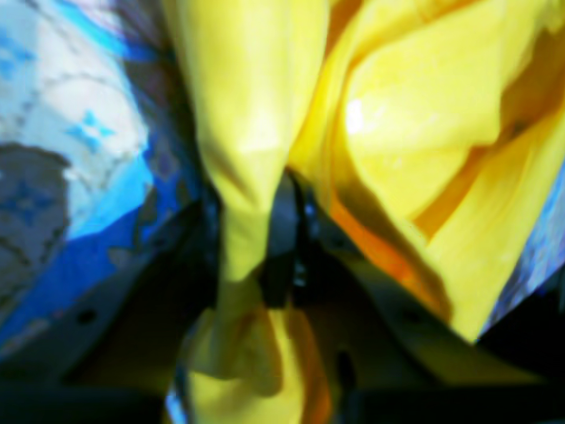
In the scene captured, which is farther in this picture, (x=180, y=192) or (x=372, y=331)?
(x=180, y=192)

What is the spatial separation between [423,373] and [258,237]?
0.05m

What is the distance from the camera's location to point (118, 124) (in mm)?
99

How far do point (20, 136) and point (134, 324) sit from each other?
0.07 meters

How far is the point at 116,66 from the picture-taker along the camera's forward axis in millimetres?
97

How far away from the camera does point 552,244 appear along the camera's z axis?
1.562 ft

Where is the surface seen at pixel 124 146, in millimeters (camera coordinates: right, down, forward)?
(-52, -22, 102)

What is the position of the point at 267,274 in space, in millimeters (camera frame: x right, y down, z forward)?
(-5, 19, 97)

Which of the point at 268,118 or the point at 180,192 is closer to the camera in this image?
the point at 268,118

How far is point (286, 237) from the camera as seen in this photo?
0.10 meters

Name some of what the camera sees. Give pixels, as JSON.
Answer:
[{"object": "shirt", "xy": [405, 147]}]

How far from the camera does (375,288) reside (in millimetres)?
72

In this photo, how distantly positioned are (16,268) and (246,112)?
8.1cm

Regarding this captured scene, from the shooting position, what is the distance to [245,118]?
8.4cm

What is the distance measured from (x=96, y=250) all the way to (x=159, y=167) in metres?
0.04

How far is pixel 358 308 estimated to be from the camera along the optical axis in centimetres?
7.3

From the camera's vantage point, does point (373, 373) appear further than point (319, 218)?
No

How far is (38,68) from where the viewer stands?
8.4cm
